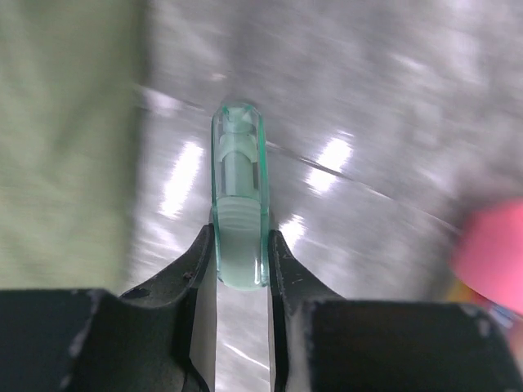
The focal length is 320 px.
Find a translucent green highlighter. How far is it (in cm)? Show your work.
Location: (240, 181)
Edge pixels: (240, 103), (240, 289)
Size in pixels = 289 − 103 = 186 px
Real size ≈ 7.8 cm
Distance = focal length × real size ÷ size in pixels = 320 × 7.8 ÷ 186 = 13.4 cm
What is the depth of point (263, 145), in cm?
13.4
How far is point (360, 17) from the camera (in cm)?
11.8
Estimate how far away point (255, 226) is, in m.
0.132
